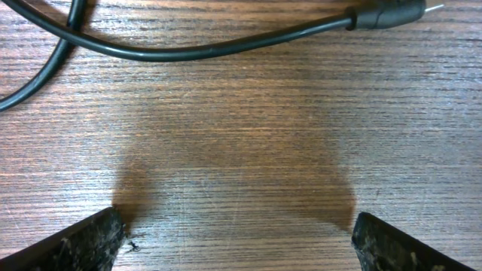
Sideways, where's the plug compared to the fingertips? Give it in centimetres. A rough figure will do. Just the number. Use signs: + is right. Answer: 4
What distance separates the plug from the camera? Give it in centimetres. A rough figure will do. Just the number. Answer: 7
